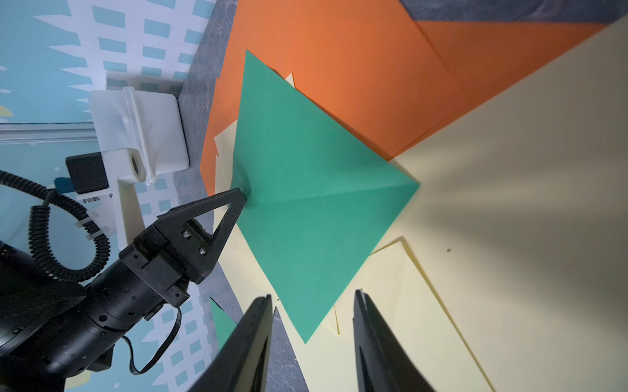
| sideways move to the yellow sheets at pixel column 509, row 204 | right by 7.5 cm |
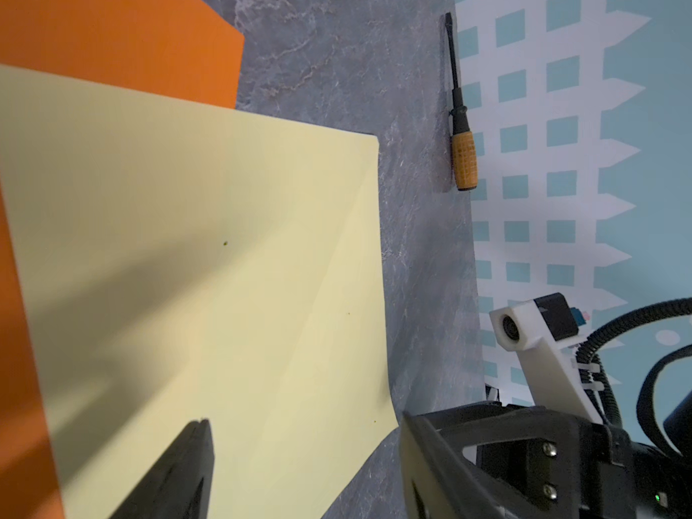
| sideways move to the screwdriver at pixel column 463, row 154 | right by 16.5 cm |
